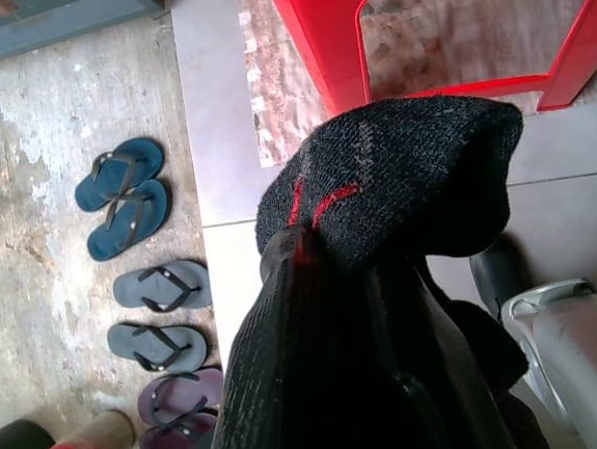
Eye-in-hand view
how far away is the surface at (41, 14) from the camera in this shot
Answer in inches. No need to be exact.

about 30 in

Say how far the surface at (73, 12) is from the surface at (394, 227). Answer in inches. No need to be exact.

about 35 in

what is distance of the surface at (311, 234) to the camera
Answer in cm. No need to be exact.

about 8 cm

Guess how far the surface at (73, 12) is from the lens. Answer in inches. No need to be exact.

about 30 in

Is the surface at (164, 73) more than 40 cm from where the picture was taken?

yes

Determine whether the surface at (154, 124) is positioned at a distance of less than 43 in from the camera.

yes

